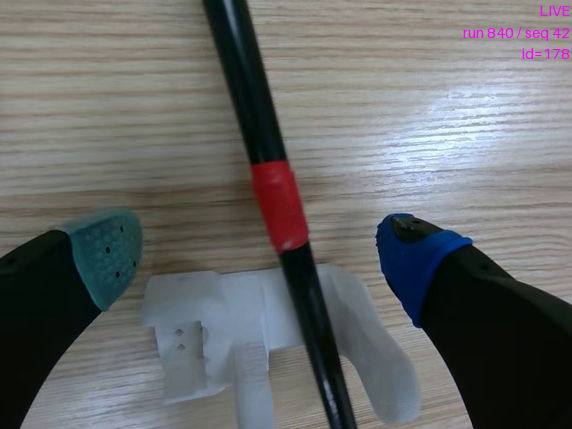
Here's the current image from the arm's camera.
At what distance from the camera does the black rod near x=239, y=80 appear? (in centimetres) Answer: 9.6cm
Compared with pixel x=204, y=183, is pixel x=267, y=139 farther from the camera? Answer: no
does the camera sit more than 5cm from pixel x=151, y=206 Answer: yes
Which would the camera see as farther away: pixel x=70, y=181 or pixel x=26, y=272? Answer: pixel x=70, y=181
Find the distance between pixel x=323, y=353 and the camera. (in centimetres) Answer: 12.8cm
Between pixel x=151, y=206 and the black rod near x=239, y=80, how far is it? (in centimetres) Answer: 5.9cm
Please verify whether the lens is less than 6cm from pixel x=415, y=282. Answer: no
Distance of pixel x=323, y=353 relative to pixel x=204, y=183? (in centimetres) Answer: 7.6cm
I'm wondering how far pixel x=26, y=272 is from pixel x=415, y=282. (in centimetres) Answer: 9.9cm
